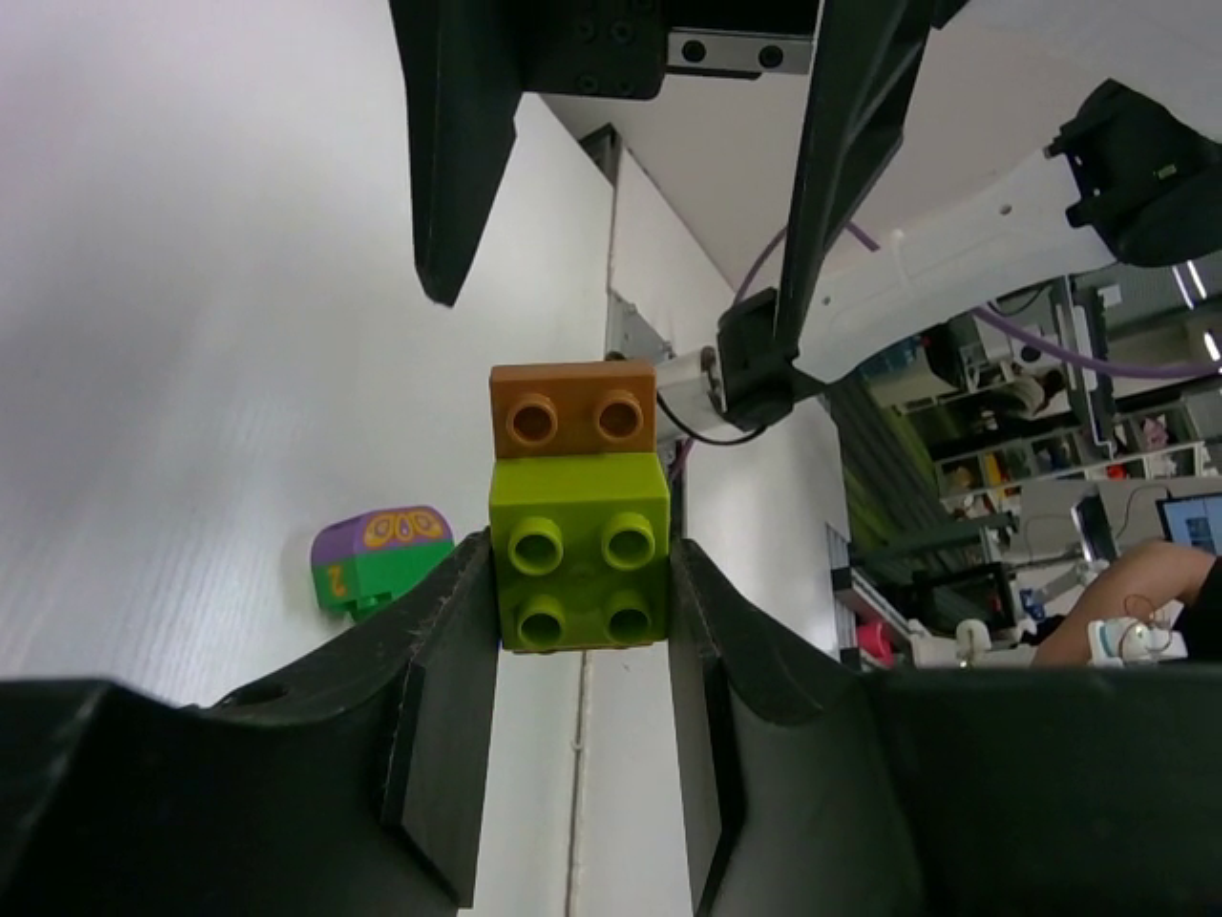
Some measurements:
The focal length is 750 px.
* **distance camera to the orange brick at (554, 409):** 143 mm.
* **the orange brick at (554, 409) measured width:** 17 mm.
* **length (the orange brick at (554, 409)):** 31 mm.
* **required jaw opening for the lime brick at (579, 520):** 31 mm.
